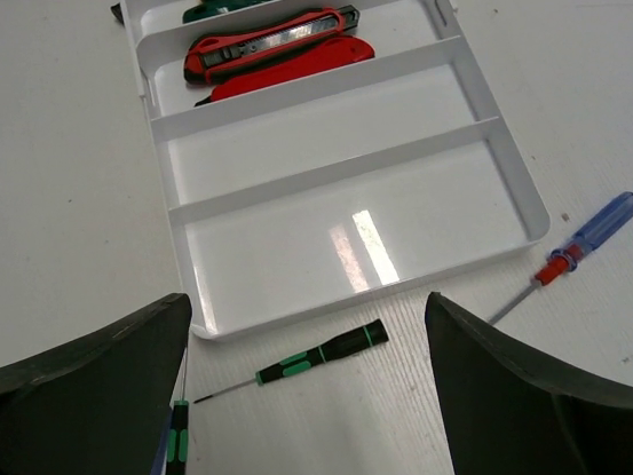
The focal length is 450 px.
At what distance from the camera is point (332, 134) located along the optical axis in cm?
38.2

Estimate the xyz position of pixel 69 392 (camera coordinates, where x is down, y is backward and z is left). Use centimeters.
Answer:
(2.8, -8.1, 4.5)

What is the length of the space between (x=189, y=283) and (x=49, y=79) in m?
0.255

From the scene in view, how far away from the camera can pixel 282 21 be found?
0.397 m

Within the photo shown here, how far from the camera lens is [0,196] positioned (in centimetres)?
38.8

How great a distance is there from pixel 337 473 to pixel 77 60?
42.8 centimetres

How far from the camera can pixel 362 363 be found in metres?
0.322

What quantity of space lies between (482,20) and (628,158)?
0.585ft

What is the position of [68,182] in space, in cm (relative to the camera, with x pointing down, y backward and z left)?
(-4.7, -38.8, 21.3)

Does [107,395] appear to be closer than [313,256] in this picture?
Yes

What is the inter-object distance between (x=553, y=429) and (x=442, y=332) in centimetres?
6.3

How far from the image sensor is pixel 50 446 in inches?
2.98

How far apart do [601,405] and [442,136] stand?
1.046 feet

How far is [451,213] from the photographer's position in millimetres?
353

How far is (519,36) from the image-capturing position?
40.6cm

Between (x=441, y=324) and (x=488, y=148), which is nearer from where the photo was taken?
(x=441, y=324)

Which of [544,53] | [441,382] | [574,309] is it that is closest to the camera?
[441,382]

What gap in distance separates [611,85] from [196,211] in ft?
1.202

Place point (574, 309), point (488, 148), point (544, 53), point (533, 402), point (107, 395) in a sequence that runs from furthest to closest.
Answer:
point (544, 53)
point (488, 148)
point (574, 309)
point (107, 395)
point (533, 402)

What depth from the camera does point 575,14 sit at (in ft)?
1.343

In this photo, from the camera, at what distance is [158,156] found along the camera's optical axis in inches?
14.36

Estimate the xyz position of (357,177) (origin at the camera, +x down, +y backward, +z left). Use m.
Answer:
(-0.048, -0.368, -0.034)
